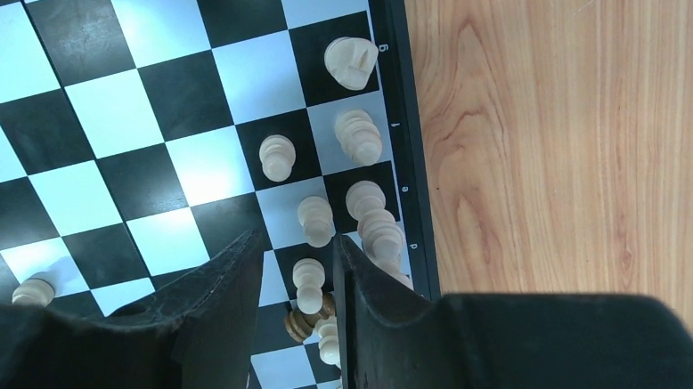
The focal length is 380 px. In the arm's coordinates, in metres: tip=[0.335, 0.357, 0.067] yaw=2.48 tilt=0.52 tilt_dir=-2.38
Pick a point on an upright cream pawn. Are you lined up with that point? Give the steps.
Upright cream pawn: at (307, 279)
Where the gripper would land: (294, 210)
Gap right in the picture ≈ 0.005 m
Gap up in the picture ≈ -0.033 m
Picture right, in the arm's axes = (cos(yaw), sin(yaw)) = (cos(2.48), sin(2.48)) = (-0.789, 0.614)
Picture up, in the arm's axes = (-sin(yaw), cos(yaw)) = (-0.614, -0.789)
Move = gap right * picture right + gap up * picture up = 0.005 * (-0.789, 0.614) + (-0.033) * (-0.614, -0.789) = (0.016, 0.029) m
New position = tip + move = (0.335, 0.357) + (0.016, 0.029) = (0.351, 0.386) m
Length of the move = sqrt(0.016^2 + 0.029^2) = 0.033 m
Lined up (within 0.02 m)? 0.033 >= 0.02, so no
